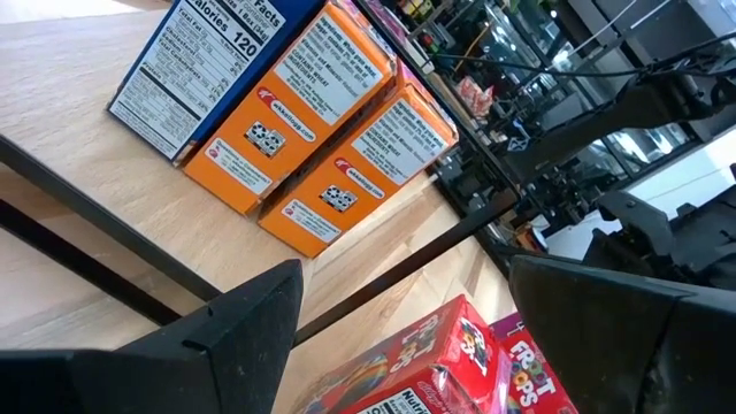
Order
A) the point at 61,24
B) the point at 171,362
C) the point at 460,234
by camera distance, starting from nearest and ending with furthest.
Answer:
1. the point at 171,362
2. the point at 460,234
3. the point at 61,24

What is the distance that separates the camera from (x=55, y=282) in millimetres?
171

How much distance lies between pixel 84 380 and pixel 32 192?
20.2cm

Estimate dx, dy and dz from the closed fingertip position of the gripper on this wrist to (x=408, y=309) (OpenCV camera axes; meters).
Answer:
(0.033, 0.097, 0.317)

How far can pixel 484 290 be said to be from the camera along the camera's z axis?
700 millimetres

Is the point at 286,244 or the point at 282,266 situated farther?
the point at 286,244

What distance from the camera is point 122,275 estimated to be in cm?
19.6

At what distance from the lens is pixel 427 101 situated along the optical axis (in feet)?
0.567

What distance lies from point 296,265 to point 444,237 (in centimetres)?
6.4

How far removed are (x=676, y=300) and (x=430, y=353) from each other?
0.116 metres

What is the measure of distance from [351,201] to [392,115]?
5.6 cm

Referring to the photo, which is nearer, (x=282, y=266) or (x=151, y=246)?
(x=282, y=266)

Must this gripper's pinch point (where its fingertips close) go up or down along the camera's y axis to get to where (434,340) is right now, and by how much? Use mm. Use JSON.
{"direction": "down", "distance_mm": 43}

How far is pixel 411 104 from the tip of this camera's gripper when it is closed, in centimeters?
8.8

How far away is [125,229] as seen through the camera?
0.163 m

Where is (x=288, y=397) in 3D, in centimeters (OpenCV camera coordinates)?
(-5.2, 11.7, 23.1)

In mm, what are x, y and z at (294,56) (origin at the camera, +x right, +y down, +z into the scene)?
(-33, -65, 159)

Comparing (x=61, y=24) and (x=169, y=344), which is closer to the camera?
(x=169, y=344)

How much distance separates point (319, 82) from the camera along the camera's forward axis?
0.539 feet

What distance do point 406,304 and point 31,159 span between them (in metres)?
0.358

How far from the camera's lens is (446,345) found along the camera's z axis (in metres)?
0.162

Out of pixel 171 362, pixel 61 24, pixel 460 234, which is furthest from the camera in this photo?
pixel 61 24

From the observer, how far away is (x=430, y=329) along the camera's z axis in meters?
0.194

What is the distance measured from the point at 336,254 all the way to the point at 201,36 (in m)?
0.253

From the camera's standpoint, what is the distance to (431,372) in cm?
14.9

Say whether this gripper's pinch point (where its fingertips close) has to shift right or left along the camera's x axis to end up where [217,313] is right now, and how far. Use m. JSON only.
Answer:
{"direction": "left", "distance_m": 0.040}

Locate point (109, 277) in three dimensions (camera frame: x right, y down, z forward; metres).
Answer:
(-0.135, 0.036, 0.190)
